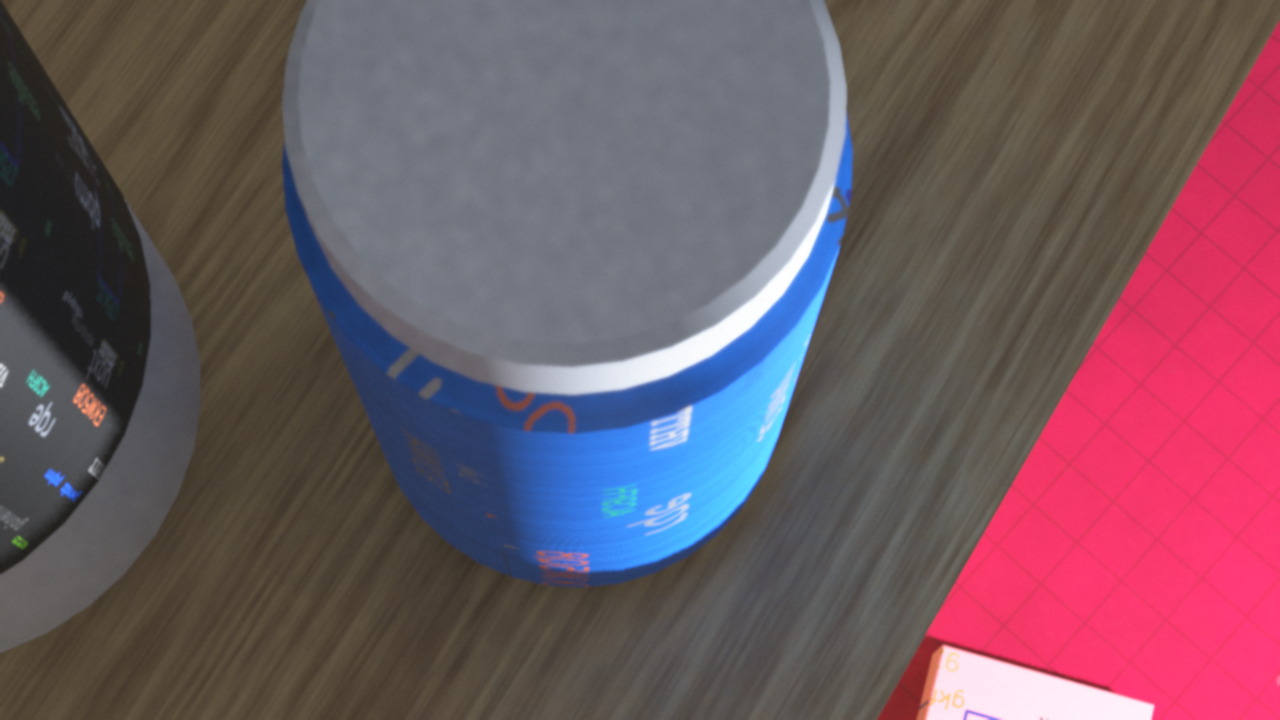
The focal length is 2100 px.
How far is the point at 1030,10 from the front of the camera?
0.370 meters

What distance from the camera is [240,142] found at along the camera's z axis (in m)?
0.361

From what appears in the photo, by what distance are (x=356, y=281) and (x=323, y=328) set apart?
13.1 centimetres

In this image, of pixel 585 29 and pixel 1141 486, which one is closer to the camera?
pixel 585 29

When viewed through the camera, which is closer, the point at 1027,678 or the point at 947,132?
the point at 947,132

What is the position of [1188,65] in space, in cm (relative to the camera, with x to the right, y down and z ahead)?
(9.6, -5.1, 36.8)

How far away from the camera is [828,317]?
354 millimetres

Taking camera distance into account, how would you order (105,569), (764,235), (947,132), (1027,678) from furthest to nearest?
1. (1027,678)
2. (947,132)
3. (105,569)
4. (764,235)

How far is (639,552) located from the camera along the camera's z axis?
1.030ft

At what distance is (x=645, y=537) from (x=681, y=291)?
8.9 cm

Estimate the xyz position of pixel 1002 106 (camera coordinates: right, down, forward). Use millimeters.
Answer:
(63, -44, 365)

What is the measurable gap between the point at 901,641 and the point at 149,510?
0.122 m

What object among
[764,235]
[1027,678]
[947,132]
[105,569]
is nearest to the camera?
[764,235]

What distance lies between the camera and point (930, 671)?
2.899 feet

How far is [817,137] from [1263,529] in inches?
28.95

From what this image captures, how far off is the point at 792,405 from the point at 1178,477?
0.606m

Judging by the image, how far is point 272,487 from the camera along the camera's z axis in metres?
0.344

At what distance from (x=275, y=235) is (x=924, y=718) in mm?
559

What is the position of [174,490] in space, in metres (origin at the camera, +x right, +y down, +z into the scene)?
(-0.075, 0.021, 0.341)

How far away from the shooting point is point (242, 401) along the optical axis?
0.348 m

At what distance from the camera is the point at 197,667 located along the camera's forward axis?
33.6 cm

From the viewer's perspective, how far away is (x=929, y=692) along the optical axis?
0.867 meters

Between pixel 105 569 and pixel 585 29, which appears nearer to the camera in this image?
pixel 585 29
